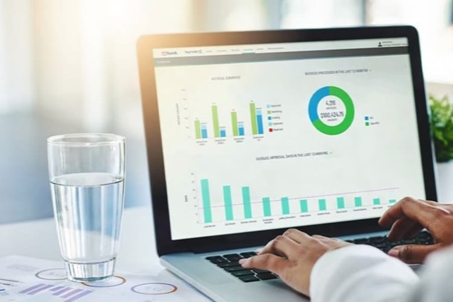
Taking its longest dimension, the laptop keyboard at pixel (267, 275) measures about 24.0 cm.
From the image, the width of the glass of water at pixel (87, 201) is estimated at 7.1 cm.
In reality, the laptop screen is 29.1 cm wide.
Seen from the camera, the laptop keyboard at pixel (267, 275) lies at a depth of 110.3 cm.
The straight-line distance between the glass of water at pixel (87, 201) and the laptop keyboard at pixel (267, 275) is 19.4 cm.
